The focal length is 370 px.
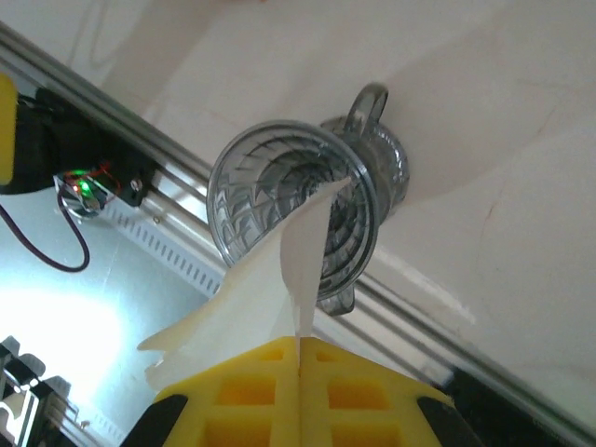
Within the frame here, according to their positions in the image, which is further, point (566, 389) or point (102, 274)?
point (102, 274)

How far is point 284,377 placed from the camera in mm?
69

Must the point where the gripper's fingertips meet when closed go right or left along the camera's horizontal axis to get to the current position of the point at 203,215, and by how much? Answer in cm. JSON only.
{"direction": "left", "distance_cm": 11.2}

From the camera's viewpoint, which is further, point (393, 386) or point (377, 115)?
point (377, 115)

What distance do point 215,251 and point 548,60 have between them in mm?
373

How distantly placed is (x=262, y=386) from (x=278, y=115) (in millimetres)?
335

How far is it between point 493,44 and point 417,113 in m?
0.08

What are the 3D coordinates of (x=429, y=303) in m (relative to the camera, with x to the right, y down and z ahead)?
(0.134, 0.080, 0.366)

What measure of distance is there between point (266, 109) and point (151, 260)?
0.847ft

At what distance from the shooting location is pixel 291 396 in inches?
2.47

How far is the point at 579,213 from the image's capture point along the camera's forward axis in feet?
0.99

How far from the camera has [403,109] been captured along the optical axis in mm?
330

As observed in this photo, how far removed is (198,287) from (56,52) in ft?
1.14

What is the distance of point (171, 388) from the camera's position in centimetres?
6.5

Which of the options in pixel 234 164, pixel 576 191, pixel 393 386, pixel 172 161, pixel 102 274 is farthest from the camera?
pixel 102 274

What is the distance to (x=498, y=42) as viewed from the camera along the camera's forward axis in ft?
0.96

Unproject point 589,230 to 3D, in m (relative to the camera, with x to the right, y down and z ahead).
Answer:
(0.244, 0.006, 0.302)

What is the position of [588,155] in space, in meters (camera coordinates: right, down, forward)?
(0.233, -0.054, 0.290)

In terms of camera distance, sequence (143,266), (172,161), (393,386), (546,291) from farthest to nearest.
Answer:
(143,266) → (172,161) → (546,291) → (393,386)

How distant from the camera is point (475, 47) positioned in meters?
0.30

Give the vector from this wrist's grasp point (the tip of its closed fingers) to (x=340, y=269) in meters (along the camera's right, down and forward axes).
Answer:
(0.024, -0.007, 0.118)

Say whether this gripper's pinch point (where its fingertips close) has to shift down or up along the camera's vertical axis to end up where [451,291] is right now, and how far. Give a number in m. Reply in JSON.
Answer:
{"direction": "down", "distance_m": 0.032}

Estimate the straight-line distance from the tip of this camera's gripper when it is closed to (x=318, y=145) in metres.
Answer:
0.13

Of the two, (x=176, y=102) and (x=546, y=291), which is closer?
(x=546, y=291)

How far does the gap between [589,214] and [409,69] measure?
0.635ft

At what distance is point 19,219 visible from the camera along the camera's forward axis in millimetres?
567

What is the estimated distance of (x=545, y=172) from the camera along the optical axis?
303 mm
